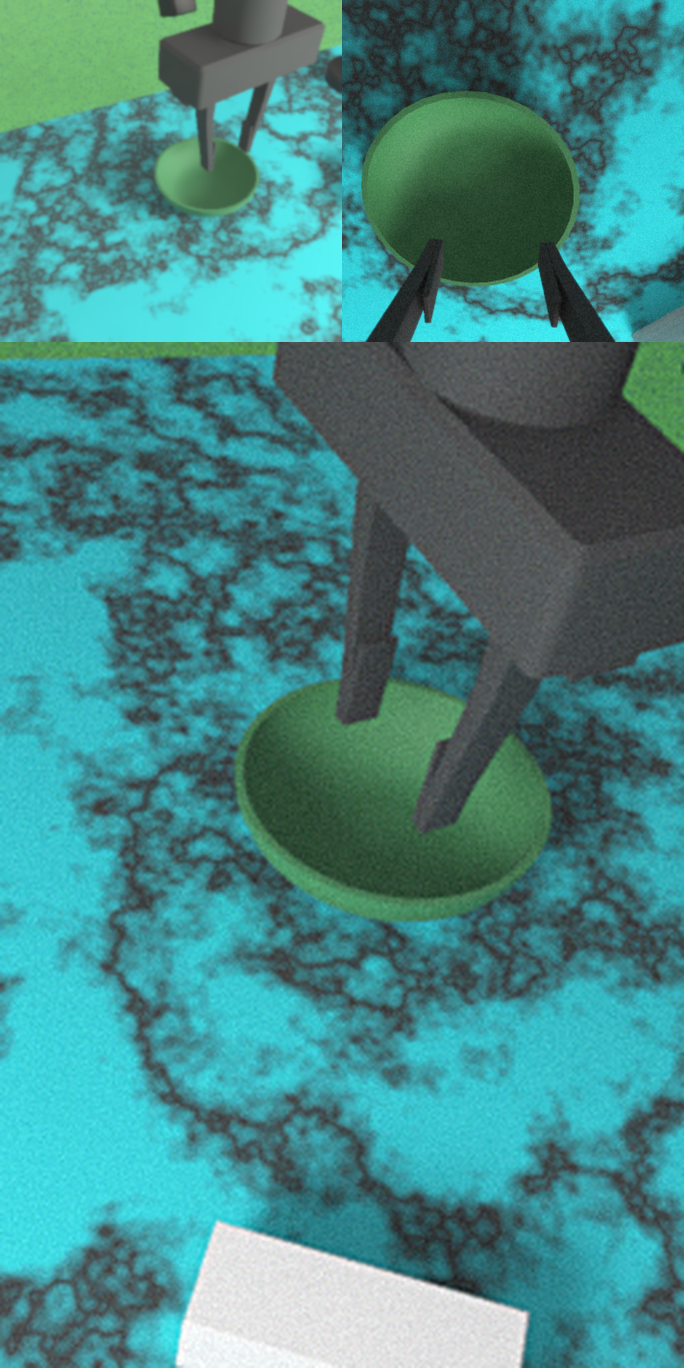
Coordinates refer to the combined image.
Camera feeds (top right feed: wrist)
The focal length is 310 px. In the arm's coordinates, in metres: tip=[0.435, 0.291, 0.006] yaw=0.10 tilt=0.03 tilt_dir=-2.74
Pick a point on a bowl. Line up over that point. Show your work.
Bowl: pixel (471, 185)
Where the gripper would land: (493, 200)
Gap right in the image ≈ -0.013 m
Gap up in the image ≈ 0.009 m
Image right, in the arm's axes = (cos(yaw), sin(yaw)) = (cos(0.10), sin(0.10)) = (0.995, 0.100)
Image up, in the arm's axes = (-sin(yaw), cos(yaw)) = (-0.100, 0.995)
Move = gap right × image right + gap up × image up = -0.013 × (0.995, 0.100) + 0.009 × (-0.100, 0.995) = (-0.014, 0.008) m
New position = tip + move = (0.435, 0.291) + (-0.014, 0.008) = (0.421, 0.299) m
Length of the move = √((-0.014)² + 0.008²) = 0.016 m
Lined up to begin with (within 0.02 m)? 0.016 < 0.02, so yes
